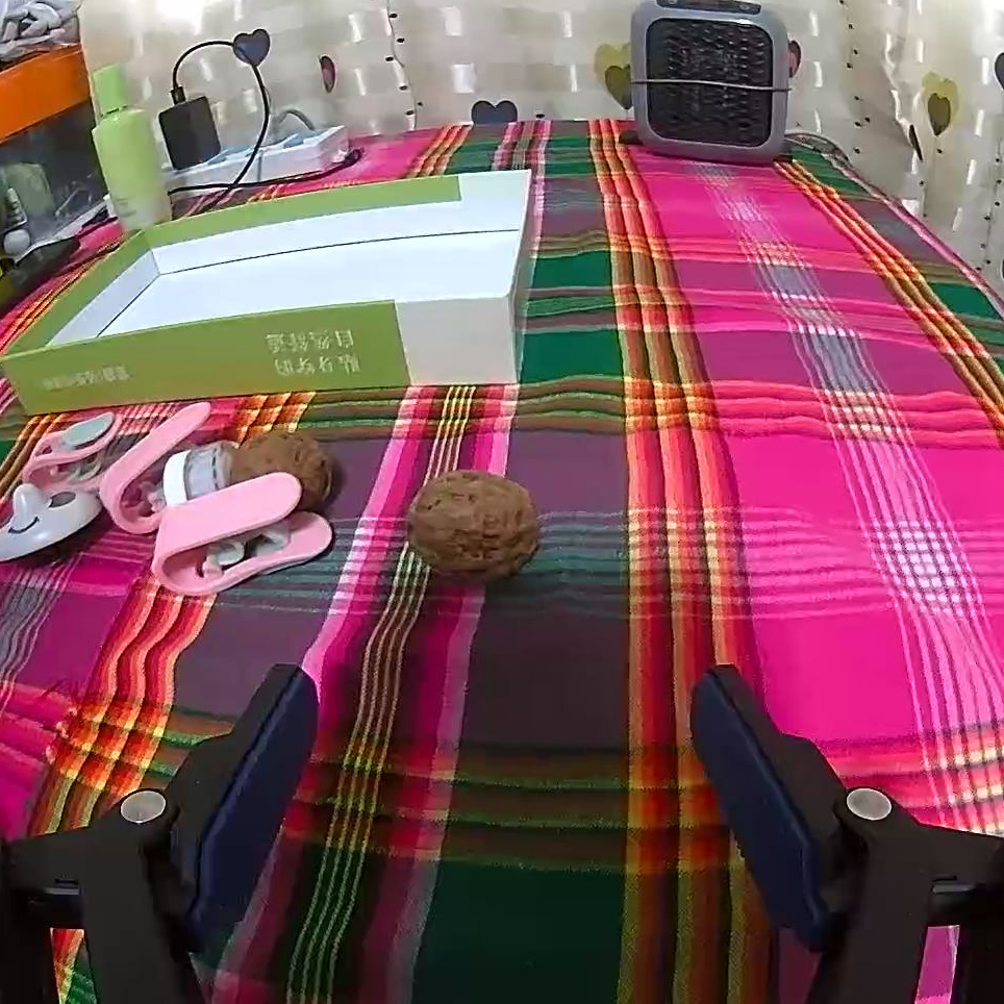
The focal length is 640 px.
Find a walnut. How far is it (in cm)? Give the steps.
Location: (473, 527)
Endpoints: (405, 525), (541, 525)
Apparent size = 541 - 405 = 136 px
True size ≈ 3.2 cm
Depth = focal length · true size / apparent size = 640 · 3.2 / 136 = 15.1 cm
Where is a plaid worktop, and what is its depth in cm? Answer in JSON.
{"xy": [869, 459], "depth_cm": 17.8}
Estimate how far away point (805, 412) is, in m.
0.195
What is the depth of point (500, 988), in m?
0.093
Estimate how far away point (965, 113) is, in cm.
44.0
